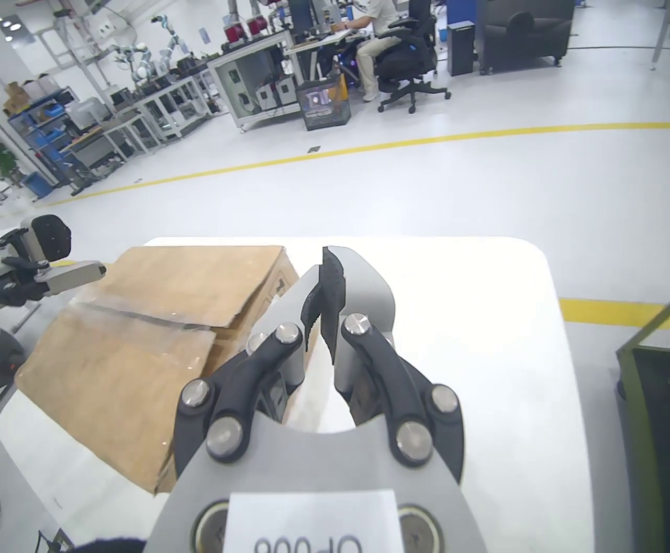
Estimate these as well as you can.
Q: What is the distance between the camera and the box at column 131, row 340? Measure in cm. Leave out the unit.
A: 25.9
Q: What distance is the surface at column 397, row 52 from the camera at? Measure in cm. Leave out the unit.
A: 222.1
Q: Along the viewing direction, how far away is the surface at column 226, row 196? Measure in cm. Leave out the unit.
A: 222.9
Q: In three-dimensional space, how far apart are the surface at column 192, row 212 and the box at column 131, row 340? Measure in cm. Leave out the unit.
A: 224.7
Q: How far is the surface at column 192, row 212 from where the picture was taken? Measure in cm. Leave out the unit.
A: 219.9
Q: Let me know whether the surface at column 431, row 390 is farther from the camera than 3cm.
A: yes
